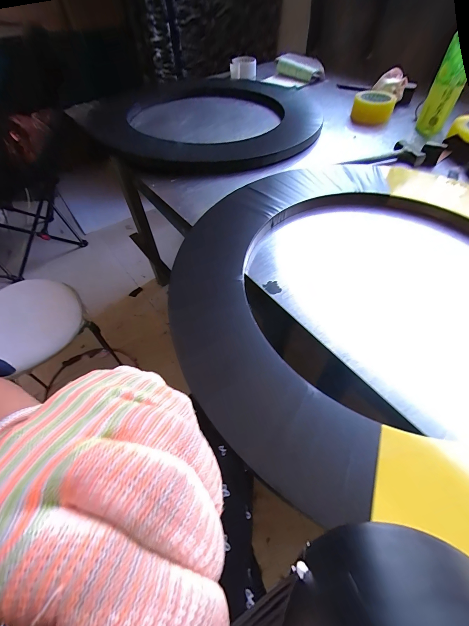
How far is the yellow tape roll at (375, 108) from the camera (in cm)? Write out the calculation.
Edges: (351, 108), (393, 108)
Real size ≈ 10.9 cm
Size in the image = 393 − 351 = 42 px
Focal length ≈ 280 px
Depth = focal length × real size / size in the image = 280 × 10.9 / 42 = 72.7 cm
